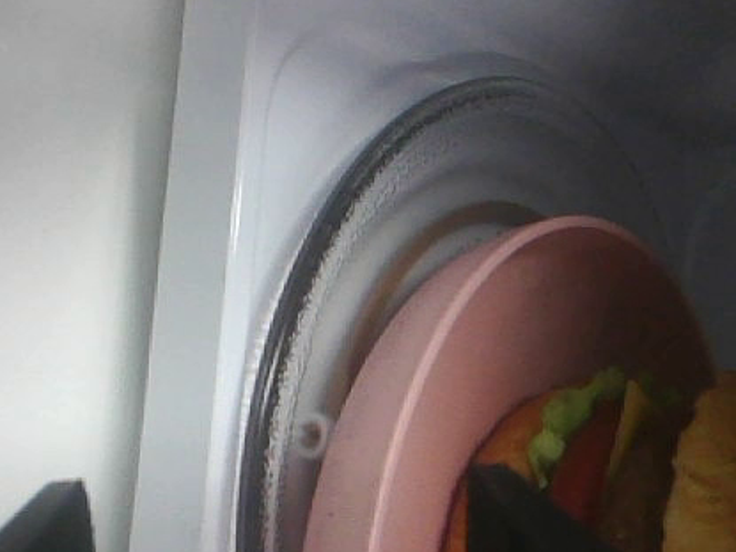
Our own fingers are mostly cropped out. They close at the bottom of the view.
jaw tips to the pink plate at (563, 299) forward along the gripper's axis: 6.2 in
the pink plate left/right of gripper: Right
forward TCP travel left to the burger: 2.6 in
